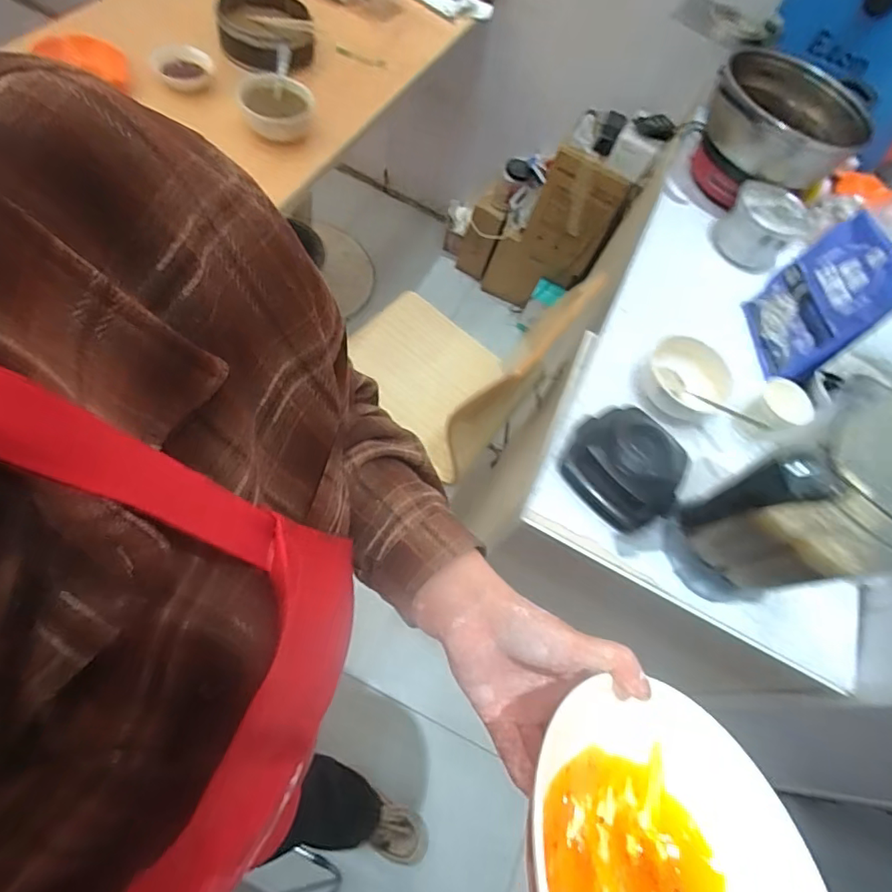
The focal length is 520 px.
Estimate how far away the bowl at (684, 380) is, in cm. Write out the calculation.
Edge pixels: (649, 352), (716, 412)
Actual span ≈ 13.0 cm
Span in the image = √((716 − 649)² + (412 − 352)²) = 90 px
Depth = focal length × actual span / span in the image = 520 × 13.0 / 90 = 75.1 cm
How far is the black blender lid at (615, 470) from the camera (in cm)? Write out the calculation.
Edge pixels: (575, 428), (668, 514)
Actual span ≈ 16.1 cm
Span in the image = √((668 − 575)² + (514 − 428)²) = 127 px
Depth = focal length × actual span / span in the image = 520 × 16.1 / 127 = 65.9 cm
